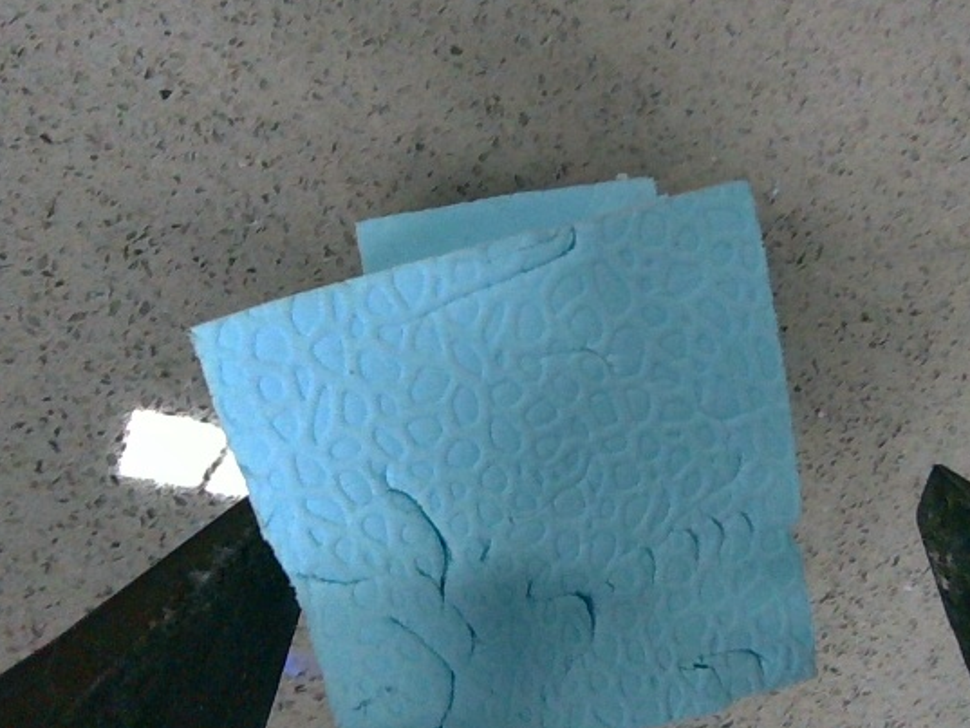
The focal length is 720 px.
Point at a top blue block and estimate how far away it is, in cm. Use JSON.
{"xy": [530, 479], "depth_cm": 7.8}
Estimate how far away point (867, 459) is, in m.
0.222
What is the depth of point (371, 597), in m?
0.078
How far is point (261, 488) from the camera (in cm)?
7.4
